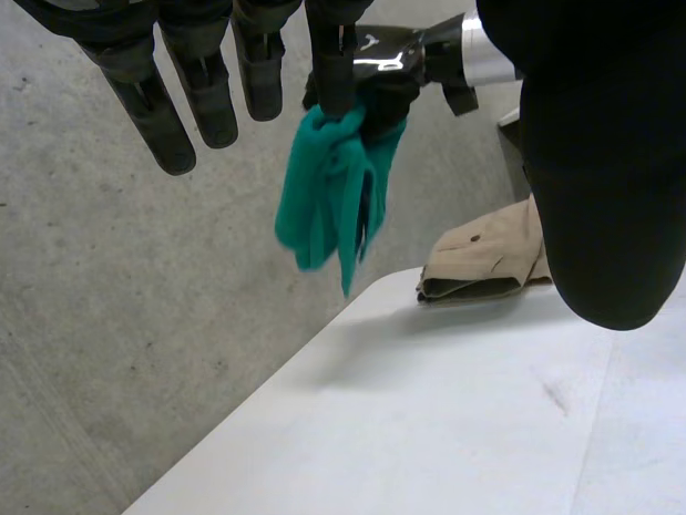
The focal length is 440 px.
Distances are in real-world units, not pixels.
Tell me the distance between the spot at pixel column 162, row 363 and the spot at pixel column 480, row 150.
1.281 m
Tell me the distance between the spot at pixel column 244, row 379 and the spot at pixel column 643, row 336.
0.578 m
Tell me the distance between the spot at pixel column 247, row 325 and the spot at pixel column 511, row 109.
1.542 m
